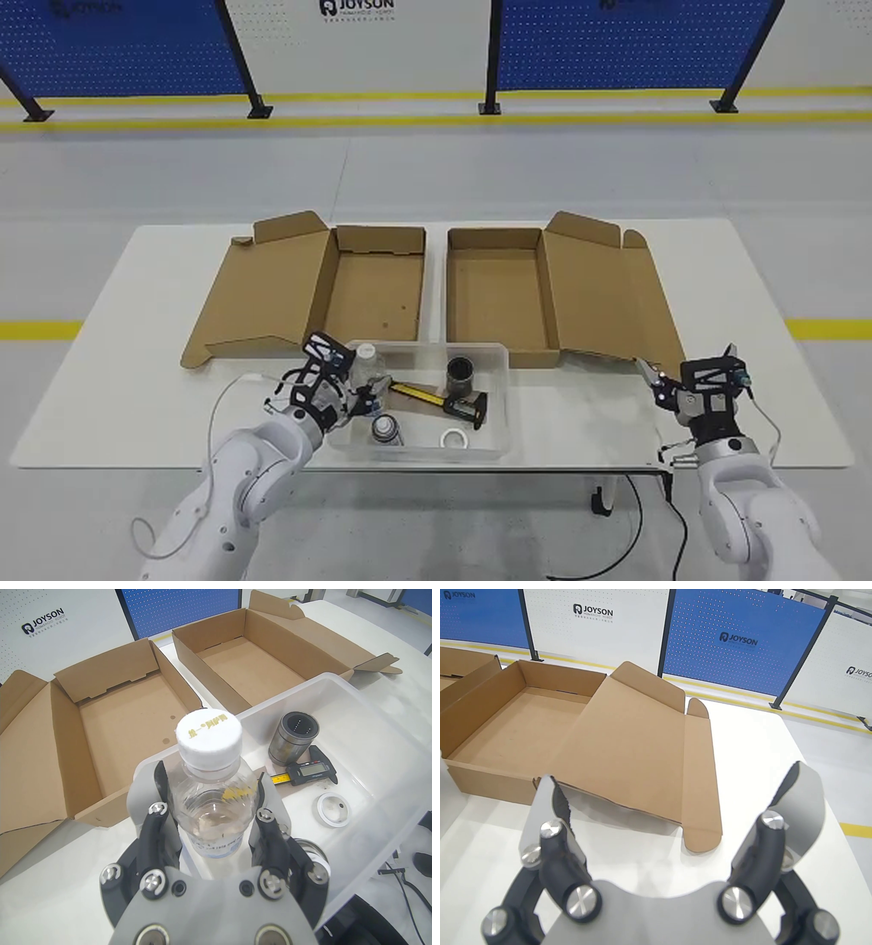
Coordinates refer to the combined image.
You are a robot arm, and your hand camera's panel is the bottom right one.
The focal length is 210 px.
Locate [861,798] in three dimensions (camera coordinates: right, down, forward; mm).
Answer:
(1616, 249, 1477)

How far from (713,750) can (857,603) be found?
9.794 ft

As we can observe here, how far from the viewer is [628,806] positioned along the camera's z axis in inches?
11.11

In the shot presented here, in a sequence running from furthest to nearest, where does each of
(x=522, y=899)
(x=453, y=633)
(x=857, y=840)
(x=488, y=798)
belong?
(x=453, y=633) → (x=857, y=840) → (x=488, y=798) → (x=522, y=899)

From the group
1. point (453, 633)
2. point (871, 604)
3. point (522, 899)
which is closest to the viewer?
point (522, 899)

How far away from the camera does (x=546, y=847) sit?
7.6 cm

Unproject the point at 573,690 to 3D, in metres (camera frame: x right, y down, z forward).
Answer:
(-0.202, -0.187, 0.506)

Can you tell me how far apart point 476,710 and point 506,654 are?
2.73 m

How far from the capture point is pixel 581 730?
33.0 cm

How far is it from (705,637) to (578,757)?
88.92 inches

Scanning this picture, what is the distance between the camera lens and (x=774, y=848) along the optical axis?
0.228ft

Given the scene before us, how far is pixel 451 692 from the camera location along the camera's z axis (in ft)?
1.24

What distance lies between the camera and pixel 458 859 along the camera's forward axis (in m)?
0.24

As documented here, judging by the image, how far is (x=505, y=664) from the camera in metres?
2.23

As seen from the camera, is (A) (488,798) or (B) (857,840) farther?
(B) (857,840)

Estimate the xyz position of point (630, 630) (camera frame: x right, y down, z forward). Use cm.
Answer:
(-25.9, -141.1, 208.3)

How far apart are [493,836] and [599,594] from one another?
94.40 inches

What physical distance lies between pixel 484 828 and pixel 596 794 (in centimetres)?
15.9

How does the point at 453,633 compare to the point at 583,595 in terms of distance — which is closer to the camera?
the point at 583,595

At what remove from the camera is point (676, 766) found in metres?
0.38

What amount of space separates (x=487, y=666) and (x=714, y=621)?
212.0 centimetres

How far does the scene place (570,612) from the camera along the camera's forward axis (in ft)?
6.62
